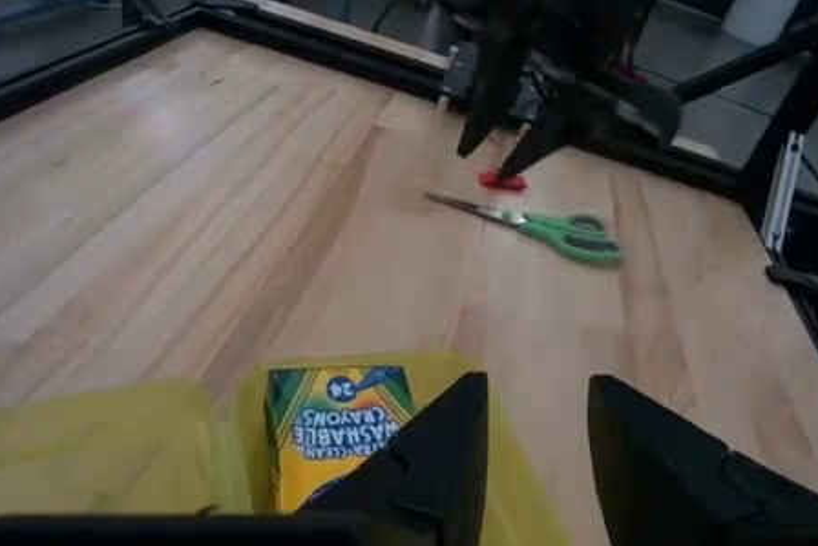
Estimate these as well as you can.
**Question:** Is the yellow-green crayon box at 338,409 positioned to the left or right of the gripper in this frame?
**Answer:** Left

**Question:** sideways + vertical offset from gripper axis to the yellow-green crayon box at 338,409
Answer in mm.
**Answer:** 87 mm left / 95 mm down

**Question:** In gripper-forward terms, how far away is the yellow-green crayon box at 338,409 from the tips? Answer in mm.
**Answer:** 163 mm

